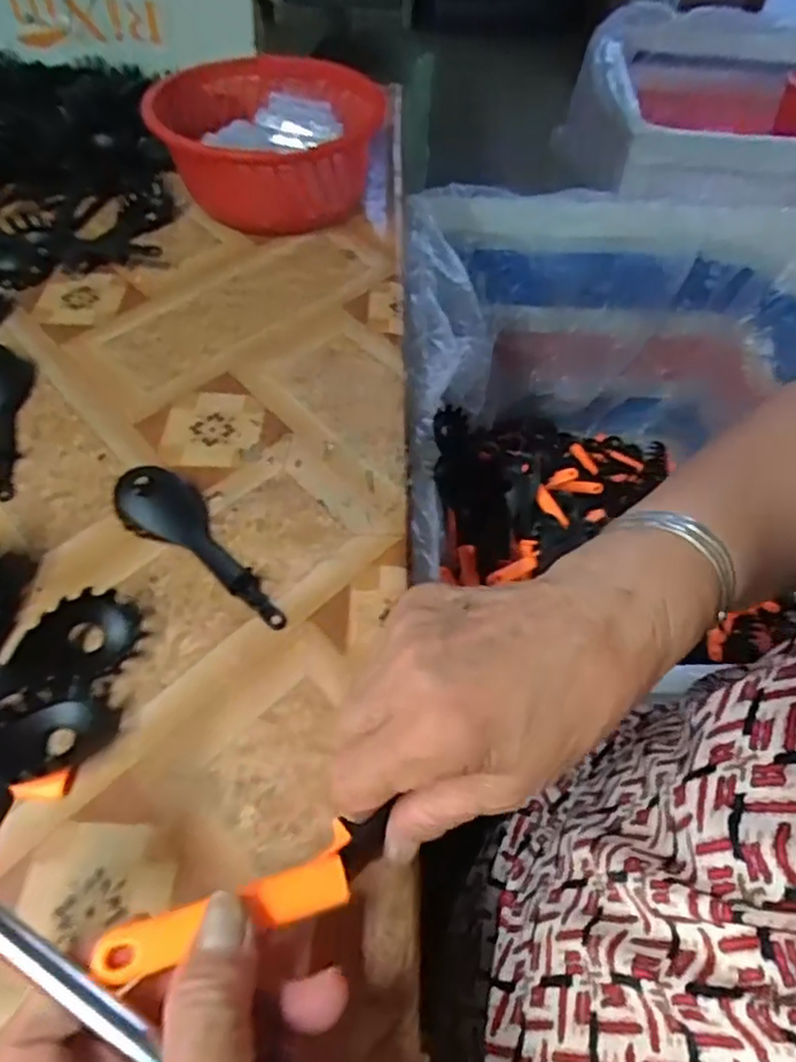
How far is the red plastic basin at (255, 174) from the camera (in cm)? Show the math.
Opposite edges: (140, 111), (386, 111)
Actual size ≈ 20.3 cm
Size in the image = 386 - 140 = 246 px
Focal length ≈ 680 px
Distance from the camera = focal length · actual size / size in the image = 680 · 20.3 / 246 = 56.1 cm
